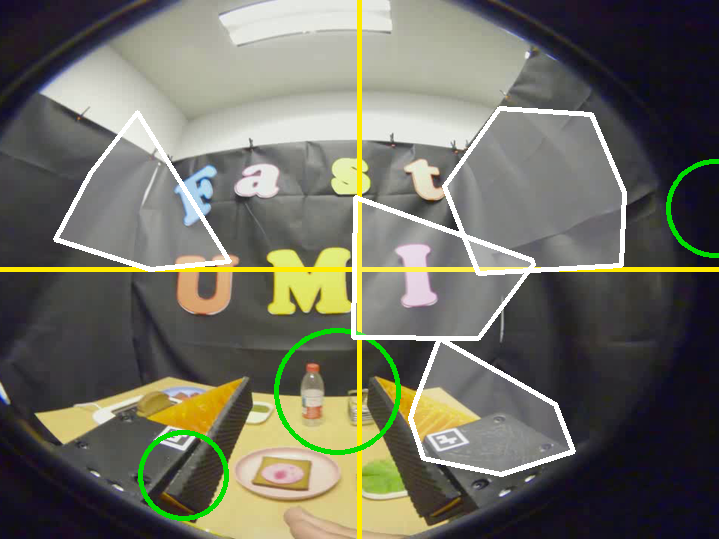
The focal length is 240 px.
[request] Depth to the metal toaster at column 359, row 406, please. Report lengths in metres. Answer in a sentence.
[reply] From the lens, the metal toaster at column 359, row 406 is about 0.581 m away.
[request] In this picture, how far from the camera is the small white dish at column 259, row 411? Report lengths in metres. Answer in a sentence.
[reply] The small white dish at column 259, row 411 lies at roughly 0.556 m from the camera.
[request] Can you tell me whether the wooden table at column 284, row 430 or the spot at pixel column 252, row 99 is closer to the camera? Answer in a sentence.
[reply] Of the wooden table at column 284, row 430 and the spot at pixel column 252, row 99, the lower depth value goes to the wooden table at column 284, row 430.
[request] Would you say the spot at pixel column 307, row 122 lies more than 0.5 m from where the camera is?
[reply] yes
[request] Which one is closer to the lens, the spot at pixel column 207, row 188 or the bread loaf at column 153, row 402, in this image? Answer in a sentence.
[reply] Comparing how far the spot at pixel column 207, row 188 and the bread loaf at column 153, row 402 are from the camera, the nearer is the bread loaf at column 153, row 402.
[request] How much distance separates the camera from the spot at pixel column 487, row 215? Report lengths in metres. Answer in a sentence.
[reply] The scene depth at the spot at pixel column 487, row 215 is 1.084 m.
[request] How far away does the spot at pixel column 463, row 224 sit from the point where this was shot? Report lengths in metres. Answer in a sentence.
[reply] The distance from the camera to the spot at pixel column 463, row 224 is 1.100 m.
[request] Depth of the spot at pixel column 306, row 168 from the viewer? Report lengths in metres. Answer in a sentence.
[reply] The distance between the lens and the spot at pixel column 306, row 168 is 1.086 m.
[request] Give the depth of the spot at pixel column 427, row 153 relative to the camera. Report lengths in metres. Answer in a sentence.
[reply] The camera is separated from the spot at pixel column 427, row 153 by 1.199 m.
